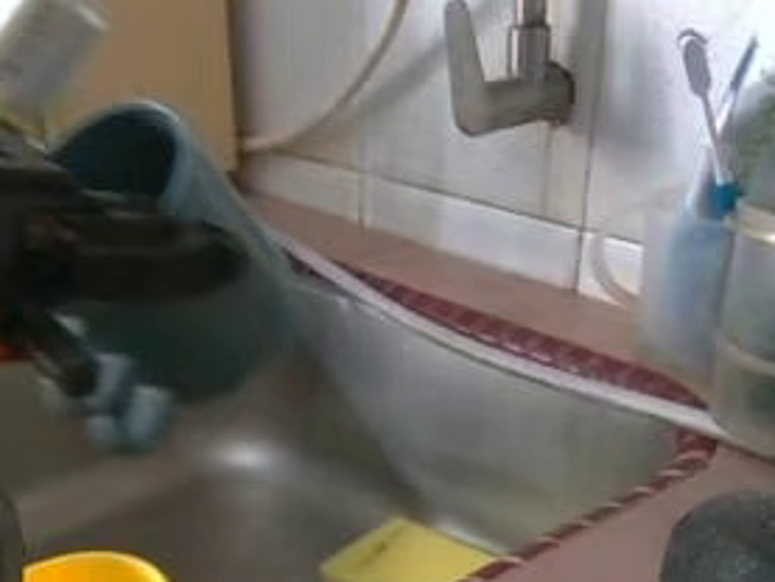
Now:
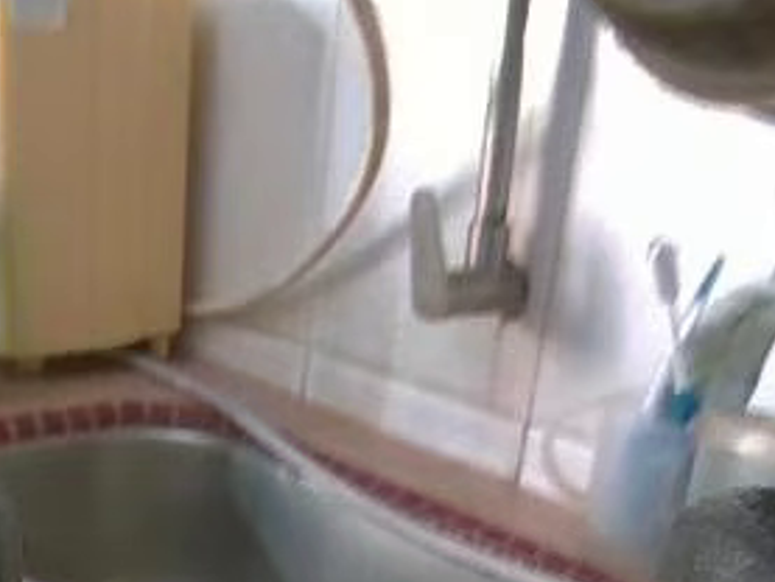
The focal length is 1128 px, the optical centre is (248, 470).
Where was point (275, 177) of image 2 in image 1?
[314, 0]
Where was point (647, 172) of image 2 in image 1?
out of view
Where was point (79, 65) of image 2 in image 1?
out of view
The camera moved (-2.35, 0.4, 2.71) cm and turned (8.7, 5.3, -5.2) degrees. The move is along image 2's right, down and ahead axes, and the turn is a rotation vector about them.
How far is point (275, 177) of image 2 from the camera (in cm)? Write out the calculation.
In image 1: (314, 0)
Lens distortion: small
With the camera's turn undone = (314, 0) rotated by (-8.7, -5.3, 5.2) degrees = (241, 194)
Disparity in x = 241 - 275 = -34 px
Pixels from centre = 241 - 248 = -7 px
Depth = (focal length * move right - pixels from centre * move ahead) / disparity = (1128 * (-2.35) - (-7) * 2.71) / (-34) = (-2650.8 - (-18.97)) / (-34) = -2631.83 / (-34) = 77.4 cm
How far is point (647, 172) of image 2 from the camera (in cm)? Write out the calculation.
In image 1: out of view, so can't triangulate
Estimated depth ~ 56.8 cm
